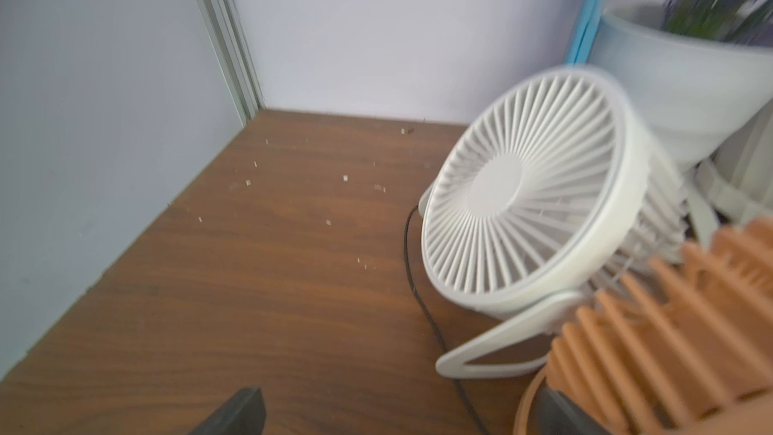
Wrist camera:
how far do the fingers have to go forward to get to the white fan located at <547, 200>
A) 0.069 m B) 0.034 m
A

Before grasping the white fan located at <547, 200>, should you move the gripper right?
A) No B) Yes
B

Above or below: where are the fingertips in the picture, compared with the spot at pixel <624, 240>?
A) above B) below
B

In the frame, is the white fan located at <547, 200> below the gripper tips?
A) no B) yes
A

